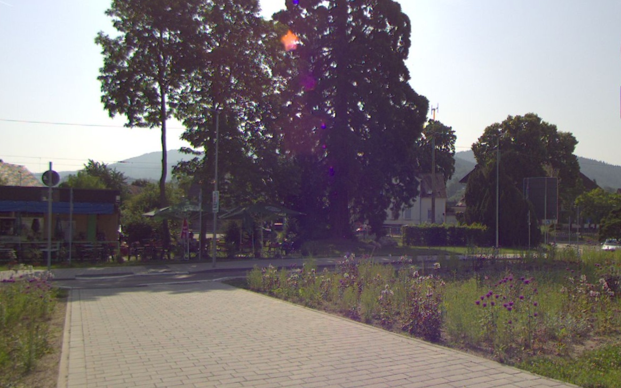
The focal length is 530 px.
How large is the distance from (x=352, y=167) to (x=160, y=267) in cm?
2111

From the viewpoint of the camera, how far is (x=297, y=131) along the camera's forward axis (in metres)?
40.4

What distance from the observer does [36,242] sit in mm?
28969

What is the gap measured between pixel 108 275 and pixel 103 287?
499 centimetres

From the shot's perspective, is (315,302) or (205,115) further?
(205,115)

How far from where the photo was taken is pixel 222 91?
28503 mm

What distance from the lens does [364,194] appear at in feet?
131

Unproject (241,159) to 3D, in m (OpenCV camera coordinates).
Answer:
(-3.63, -1.76, 28.21)

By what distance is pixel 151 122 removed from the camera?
32.0m

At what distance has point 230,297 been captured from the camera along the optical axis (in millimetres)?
11095

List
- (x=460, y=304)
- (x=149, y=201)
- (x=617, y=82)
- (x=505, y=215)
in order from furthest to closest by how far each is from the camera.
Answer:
(x=505, y=215)
(x=149, y=201)
(x=460, y=304)
(x=617, y=82)

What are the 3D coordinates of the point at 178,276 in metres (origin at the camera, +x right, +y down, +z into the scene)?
(-4.01, 2.44, 16.25)

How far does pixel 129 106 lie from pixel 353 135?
49.3 ft

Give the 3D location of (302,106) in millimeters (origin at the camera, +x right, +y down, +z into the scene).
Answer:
(-556, -6264, 39469)

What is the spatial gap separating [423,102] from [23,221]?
27.8m

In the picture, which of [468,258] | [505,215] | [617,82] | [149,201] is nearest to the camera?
[617,82]

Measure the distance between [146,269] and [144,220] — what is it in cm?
1343

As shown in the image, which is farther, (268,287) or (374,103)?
(374,103)

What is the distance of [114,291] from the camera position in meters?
12.5

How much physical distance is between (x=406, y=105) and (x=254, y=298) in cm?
3292

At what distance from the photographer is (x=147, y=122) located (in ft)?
104

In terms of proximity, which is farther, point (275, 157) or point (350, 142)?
point (350, 142)

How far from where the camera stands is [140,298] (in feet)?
36.4
